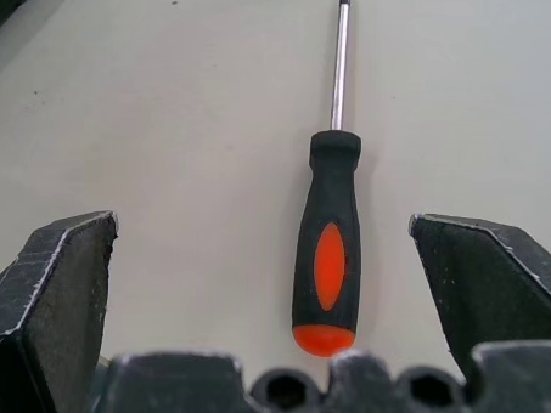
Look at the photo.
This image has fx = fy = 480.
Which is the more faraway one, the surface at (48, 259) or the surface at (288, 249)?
The surface at (288, 249)
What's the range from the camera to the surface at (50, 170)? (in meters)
0.219 m
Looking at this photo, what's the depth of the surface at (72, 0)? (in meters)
0.263 m
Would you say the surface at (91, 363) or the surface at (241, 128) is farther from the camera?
The surface at (241, 128)
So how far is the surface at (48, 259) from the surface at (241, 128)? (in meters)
0.166 m
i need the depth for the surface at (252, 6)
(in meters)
0.256 m
